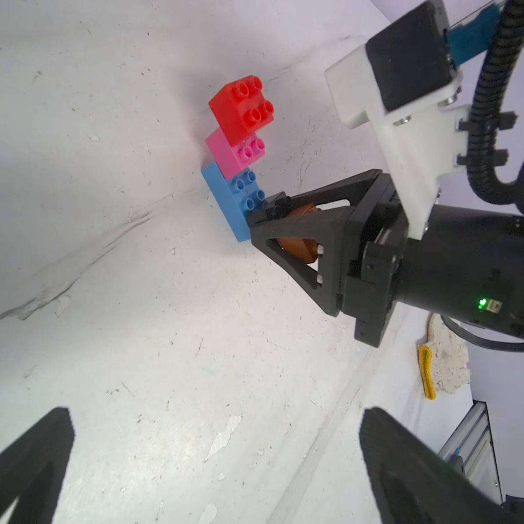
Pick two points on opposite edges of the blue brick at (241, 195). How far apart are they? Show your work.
Physical span ≈ 3.5 cm
Endpoints: (220, 207), (258, 186)
Span in pixels = sqrt((258 - 220)^2 + (207 - 186)^2) = 43 px
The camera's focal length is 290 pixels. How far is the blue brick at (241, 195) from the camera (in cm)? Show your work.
Depth = focal length * physical span / span in pixels = 290 * 3.5 / 43 = 23.6 cm
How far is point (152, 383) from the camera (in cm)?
18.7
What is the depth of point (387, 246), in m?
0.162
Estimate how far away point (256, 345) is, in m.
0.244
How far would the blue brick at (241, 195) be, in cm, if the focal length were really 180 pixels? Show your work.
Depth = focal length * physical span / span in pixels = 180 * 3.5 / 43 = 14.7 cm
